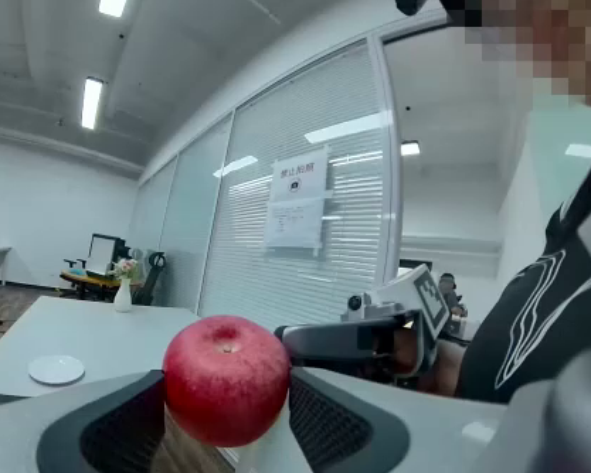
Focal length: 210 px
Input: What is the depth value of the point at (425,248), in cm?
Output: 287.7 centimetres
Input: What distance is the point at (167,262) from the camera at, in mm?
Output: 1842 millimetres
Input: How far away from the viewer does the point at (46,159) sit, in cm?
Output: 225.2 centimetres
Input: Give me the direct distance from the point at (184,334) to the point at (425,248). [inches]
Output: 131.5 inches
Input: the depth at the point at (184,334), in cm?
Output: 8.2 centimetres
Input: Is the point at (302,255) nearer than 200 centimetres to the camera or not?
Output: yes
